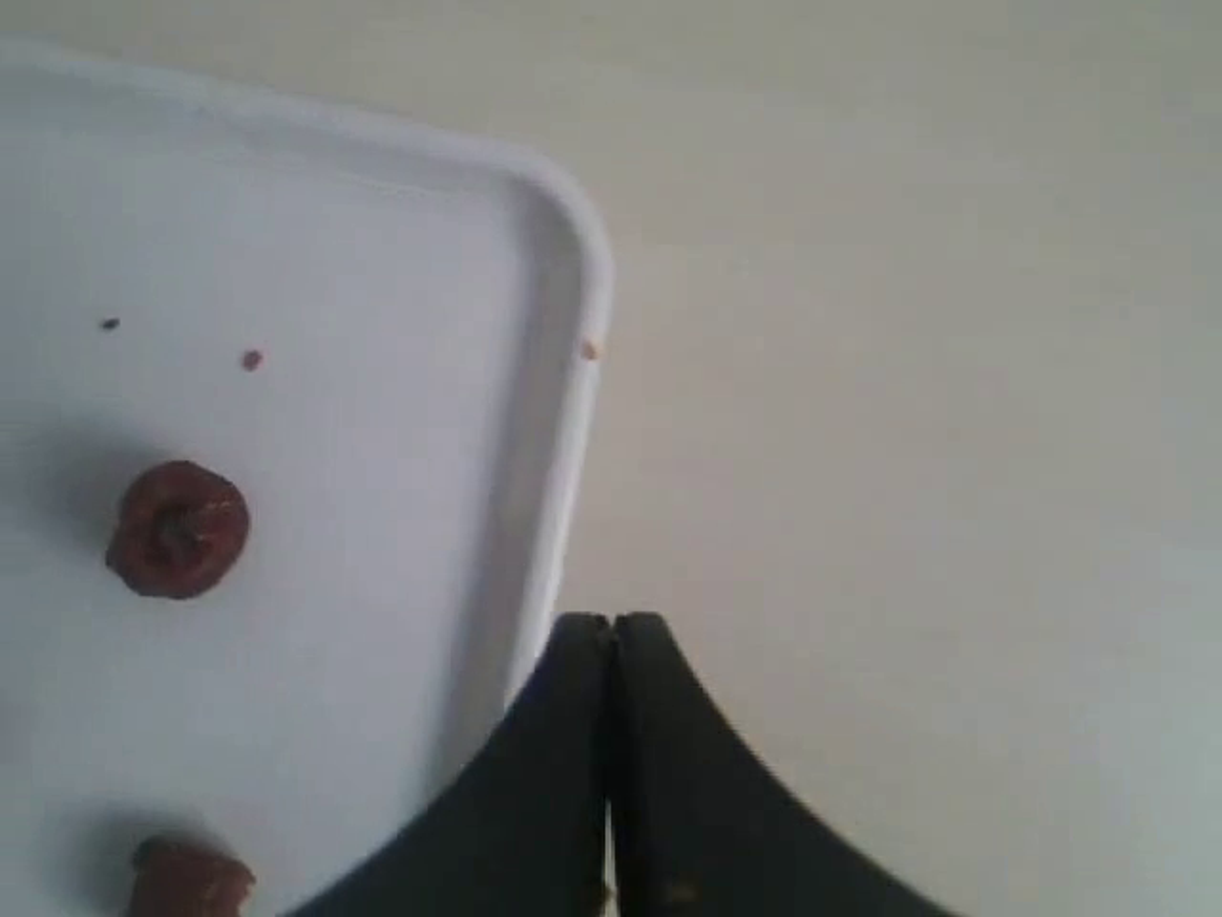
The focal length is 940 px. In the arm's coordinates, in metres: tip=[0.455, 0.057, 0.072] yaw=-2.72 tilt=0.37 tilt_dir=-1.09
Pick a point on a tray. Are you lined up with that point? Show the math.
Tray: pixel (413, 276)
Going straight down, the gripper lands at: (605, 569)
Error right in the image ≈ -0.046 m
Error up in the image ≈ 0.066 m
Image right, in the arm's axes = (cos(yaw), sin(yaw)) = (cos(-2.72), sin(-2.72)) = (-0.912, -0.409)
Image up, in the arm's axes = (-sin(yaw), cos(yaw)) = (0.409, -0.912)
Move = error right × image right + error up × image up = -0.046 × (-0.912, -0.409) + 0.066 × (0.409, -0.912) = (0.069, -0.041) m
New position = tip + move = (0.455, 0.057) + (0.069, -0.041) = (0.524, 0.016) m
Length of the move = √(0.069² + (-0.041)²) = 0.080 m
Lined up (within 0.02 m)? 0.080 ≥ 0.02, so no
